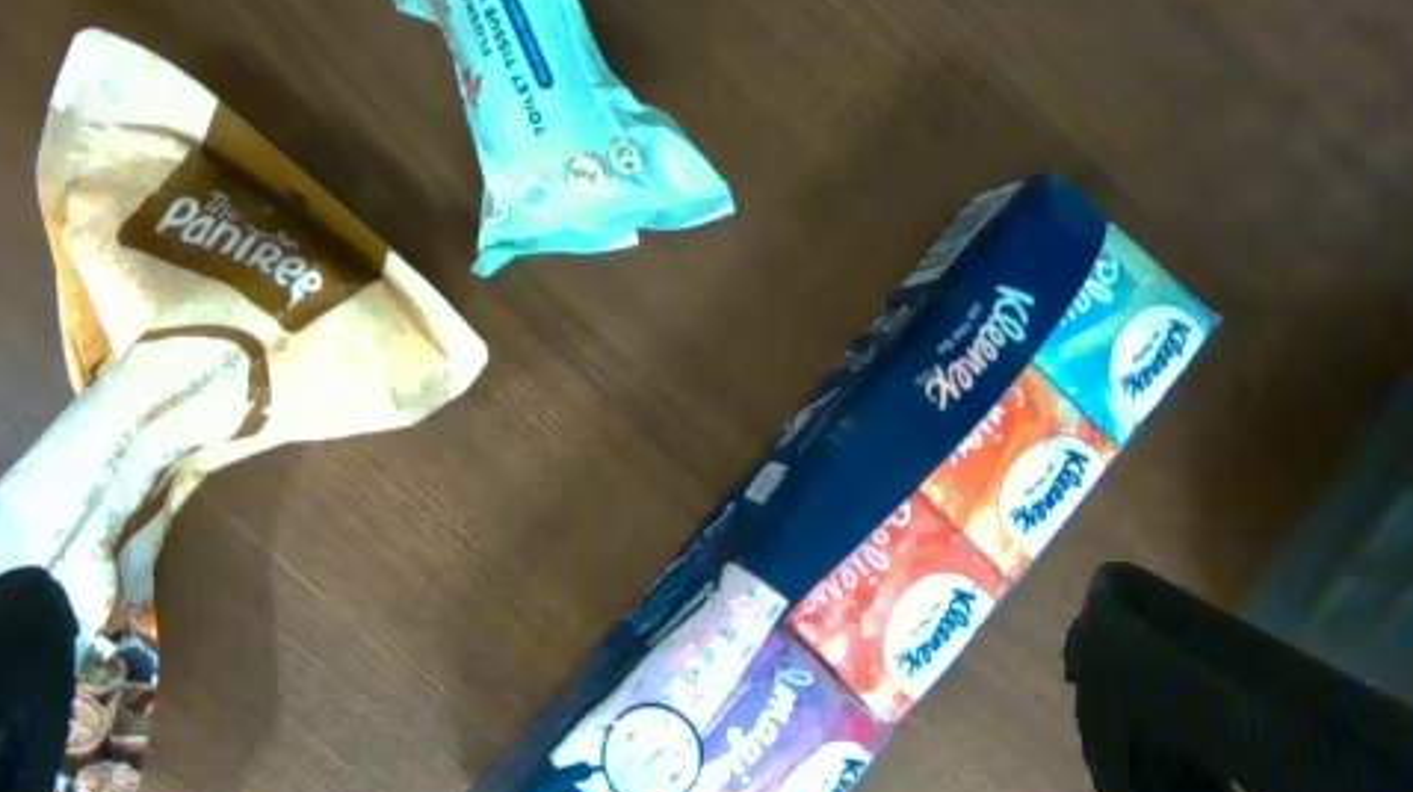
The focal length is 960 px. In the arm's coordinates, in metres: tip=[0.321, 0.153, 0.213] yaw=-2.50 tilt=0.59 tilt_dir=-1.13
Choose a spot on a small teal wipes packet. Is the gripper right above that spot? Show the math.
Small teal wipes packet: at (592, 164)
Spot straight below the gripper: (515, 465)
Offset right in the image ≈ 0.018 m
Offset up in the image ≈ 0.090 m
Image right, in the arm's axes = (cos(yaw), sin(yaw)) = (cos(-2.50), sin(-2.50)) = (-0.801, -0.598)
Image up, in the arm's axes = (-sin(yaw), cos(yaw)) = (0.598, -0.801)
Move = offset right · image right + offset up · image up = 0.018 · (-0.801, -0.598) + 0.090 · (0.598, -0.801) = (0.039, -0.083) m
Goal = tip + move = (0.321, 0.153) + (0.039, -0.083) = (0.360, 0.070) m
Distance to move = √(0.039² + (-0.083)²) = 0.092 m
Lined up (within 0.02 m)? 0.092 ≥ 0.02, so no
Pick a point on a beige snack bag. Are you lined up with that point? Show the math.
Beige snack bag: at (264, 338)
Spot straight below the gripper: (515, 465)
Offset right in the image ≈ -0.074 m
Offset up in the image ≈ 0.038 m
Image right, in the arm's axes = (cos(yaw), sin(yaw)) = (cos(-2.50), sin(-2.50)) = (-0.801, -0.598)
Image up, in the arm's axes = (-sin(yaw), cos(yaw)) = (0.598, -0.801)
Move = offset right · image right + offset up · image up = -0.074 · (-0.801, -0.598) + 0.038 · (0.598, -0.801) = (0.082, 0.014) m
Goal = tip + move = (0.321, 0.153) + (0.082, 0.014) = (0.403, 0.167) m
Distance to move = √(0.082² + 0.014²) = 0.083 m
Lined up (within 0.02 m)? 0.083 ≥ 0.02, so no
